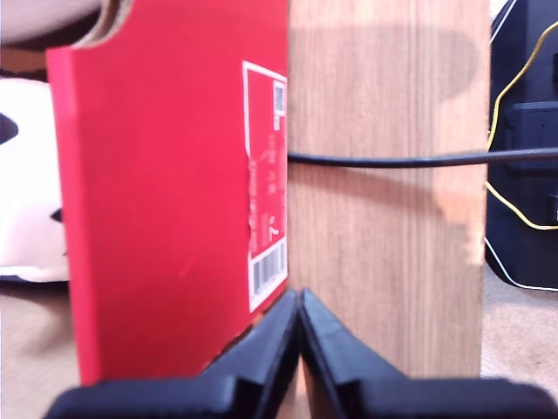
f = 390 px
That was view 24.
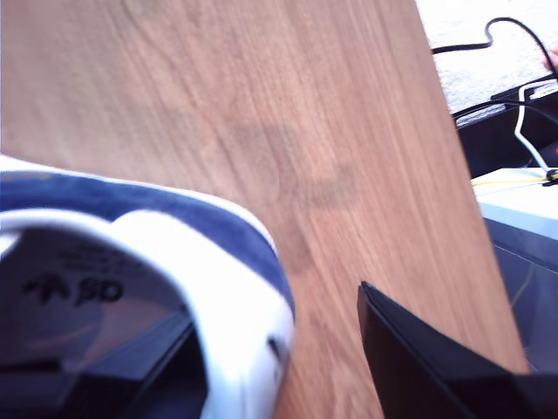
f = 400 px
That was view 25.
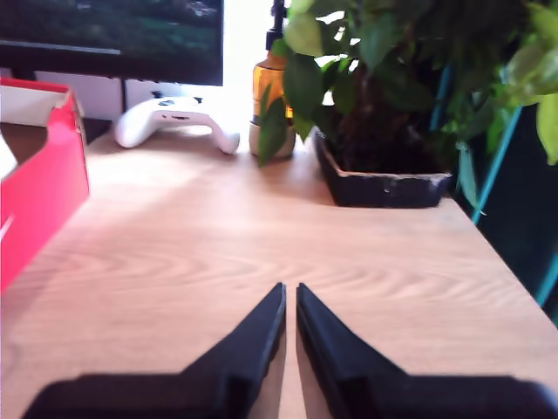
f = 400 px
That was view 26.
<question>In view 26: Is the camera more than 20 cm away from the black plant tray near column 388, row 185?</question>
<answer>Yep.</answer>
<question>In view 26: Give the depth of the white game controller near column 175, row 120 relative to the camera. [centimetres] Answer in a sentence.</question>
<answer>Its depth is about 52.1 cm.</answer>
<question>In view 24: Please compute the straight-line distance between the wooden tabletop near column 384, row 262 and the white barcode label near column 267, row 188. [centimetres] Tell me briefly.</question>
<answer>About 6.1 cm, straight-line.</answer>
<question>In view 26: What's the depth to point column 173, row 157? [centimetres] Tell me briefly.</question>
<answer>Around 49.5 cm.</answer>
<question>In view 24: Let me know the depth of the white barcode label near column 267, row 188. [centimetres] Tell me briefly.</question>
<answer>Depth: 15.6 cm.</answer>
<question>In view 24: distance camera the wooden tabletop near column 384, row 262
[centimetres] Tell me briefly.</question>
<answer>17.1 cm.</answer>
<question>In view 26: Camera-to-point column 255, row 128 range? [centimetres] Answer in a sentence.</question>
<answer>I'd estimate 49.1 cm.</answer>
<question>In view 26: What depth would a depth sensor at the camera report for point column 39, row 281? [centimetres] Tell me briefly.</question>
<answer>Somewhere near 29.6 cm.</answer>
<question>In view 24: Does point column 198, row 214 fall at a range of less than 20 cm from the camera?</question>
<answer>Yep.</answer>
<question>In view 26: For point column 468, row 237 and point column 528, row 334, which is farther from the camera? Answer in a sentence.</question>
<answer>Point column 468, row 237 is the farther one.</answer>
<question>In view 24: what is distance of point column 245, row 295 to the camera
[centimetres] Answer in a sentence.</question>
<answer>The camera is 14.4 cm from point column 245, row 295.</answer>
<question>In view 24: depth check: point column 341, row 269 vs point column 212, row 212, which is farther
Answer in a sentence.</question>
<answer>Point column 341, row 269 is further.</answer>
